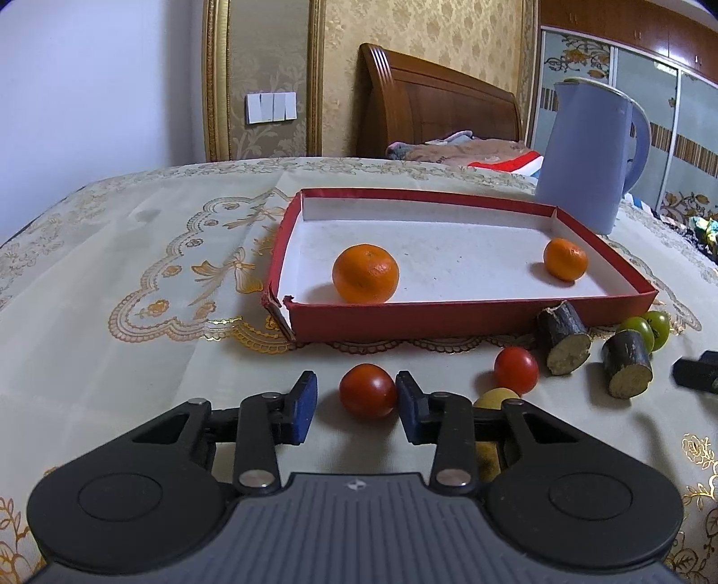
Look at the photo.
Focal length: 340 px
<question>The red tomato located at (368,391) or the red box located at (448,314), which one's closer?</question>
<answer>the red tomato</answer>
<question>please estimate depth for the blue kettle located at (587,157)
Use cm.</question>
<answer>37.2 cm</answer>
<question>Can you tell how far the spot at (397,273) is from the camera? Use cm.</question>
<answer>22.1 cm</answer>
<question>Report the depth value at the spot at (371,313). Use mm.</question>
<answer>180 mm</answer>
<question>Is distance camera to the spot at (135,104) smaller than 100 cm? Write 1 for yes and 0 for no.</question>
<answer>1</answer>
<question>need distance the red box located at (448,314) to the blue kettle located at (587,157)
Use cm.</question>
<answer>40.2 cm</answer>
